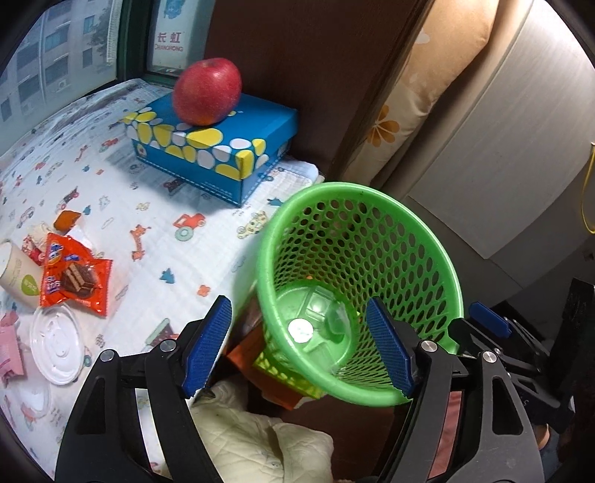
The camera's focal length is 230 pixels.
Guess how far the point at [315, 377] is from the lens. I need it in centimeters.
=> 15.2 cm
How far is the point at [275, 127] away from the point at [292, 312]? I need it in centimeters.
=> 32.6 cm
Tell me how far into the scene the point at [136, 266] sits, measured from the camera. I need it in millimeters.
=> 208 mm
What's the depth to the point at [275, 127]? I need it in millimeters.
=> 264 mm
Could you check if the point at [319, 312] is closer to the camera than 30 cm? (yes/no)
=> no
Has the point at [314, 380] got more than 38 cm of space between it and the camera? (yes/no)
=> no
